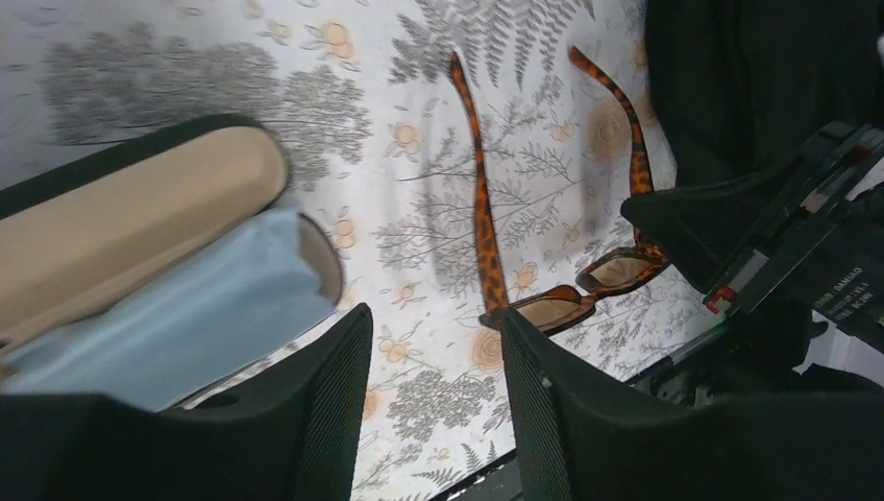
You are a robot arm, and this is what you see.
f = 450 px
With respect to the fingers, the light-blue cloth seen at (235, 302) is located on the left.
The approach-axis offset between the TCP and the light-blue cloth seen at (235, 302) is 36 mm.
